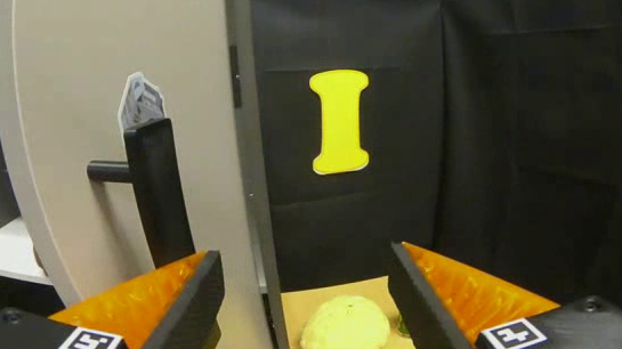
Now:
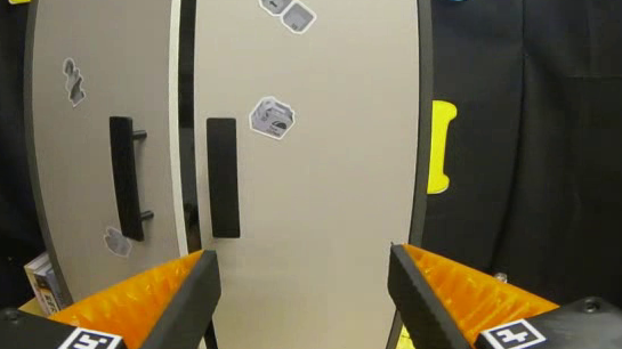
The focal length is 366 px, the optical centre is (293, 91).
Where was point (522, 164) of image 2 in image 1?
[451, 134]
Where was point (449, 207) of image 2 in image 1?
[369, 185]
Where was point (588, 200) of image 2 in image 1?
[527, 170]
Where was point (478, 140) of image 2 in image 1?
[398, 111]
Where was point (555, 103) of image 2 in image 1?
[480, 66]
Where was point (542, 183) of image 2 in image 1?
[475, 152]
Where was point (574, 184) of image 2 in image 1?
[510, 153]
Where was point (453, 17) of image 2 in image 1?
out of view
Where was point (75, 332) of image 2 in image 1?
on the gripper
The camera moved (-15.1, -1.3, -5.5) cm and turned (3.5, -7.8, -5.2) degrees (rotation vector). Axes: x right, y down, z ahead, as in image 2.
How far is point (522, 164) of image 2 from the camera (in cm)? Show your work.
Match in image 1: (451, 134)
Lens distortion: too large to triangulate
Estimated depth ≈ 104.6 cm
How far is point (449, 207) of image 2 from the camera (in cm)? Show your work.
Match in image 1: (369, 185)
Lens distortion: too large to triangulate
Estimated depth ≈ 106.5 cm
